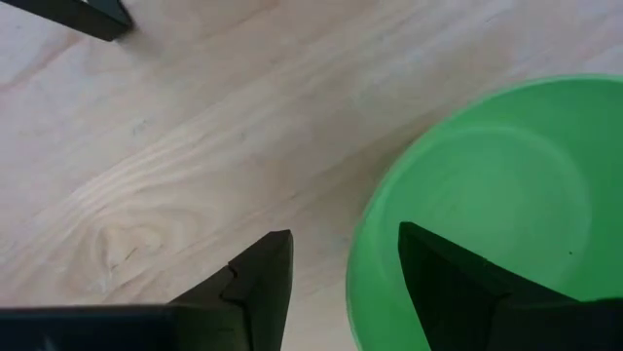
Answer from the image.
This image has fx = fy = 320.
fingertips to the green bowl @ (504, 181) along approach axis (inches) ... 1.0
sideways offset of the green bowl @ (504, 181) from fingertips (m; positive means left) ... -0.069
